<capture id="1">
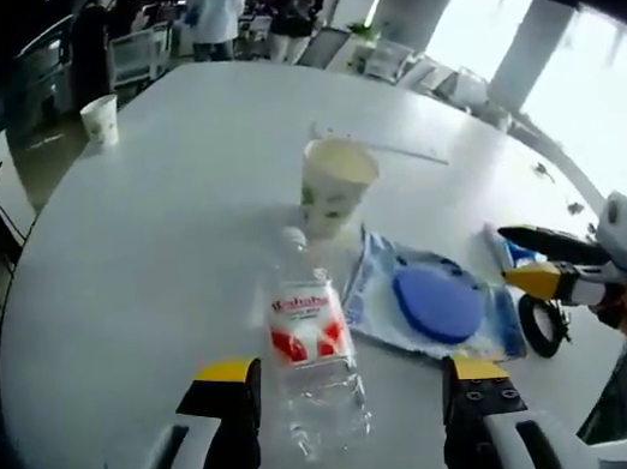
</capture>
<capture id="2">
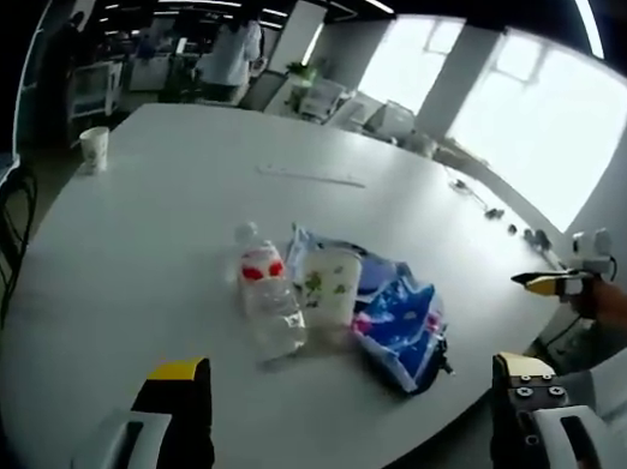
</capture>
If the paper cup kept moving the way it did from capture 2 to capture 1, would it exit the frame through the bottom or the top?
The top.
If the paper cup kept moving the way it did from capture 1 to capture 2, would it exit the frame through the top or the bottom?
The bottom.
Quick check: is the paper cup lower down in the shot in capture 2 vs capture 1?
Yes.
